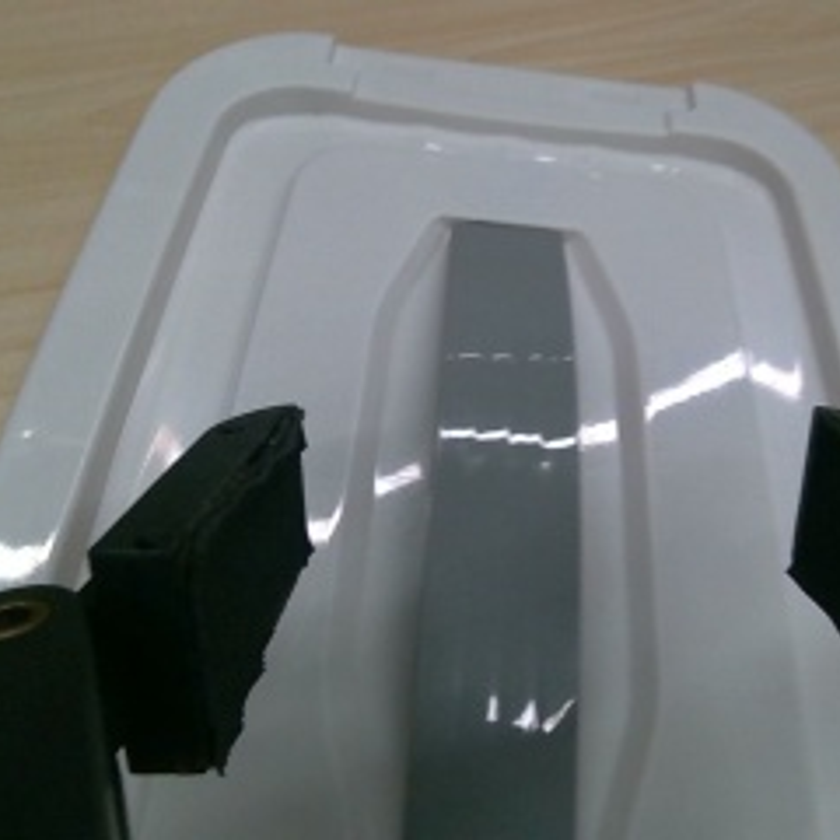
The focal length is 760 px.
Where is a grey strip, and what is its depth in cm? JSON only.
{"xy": [495, 712], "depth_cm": 11.5}
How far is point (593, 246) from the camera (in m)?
0.179
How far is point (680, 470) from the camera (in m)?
0.153
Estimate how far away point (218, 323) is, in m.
0.158
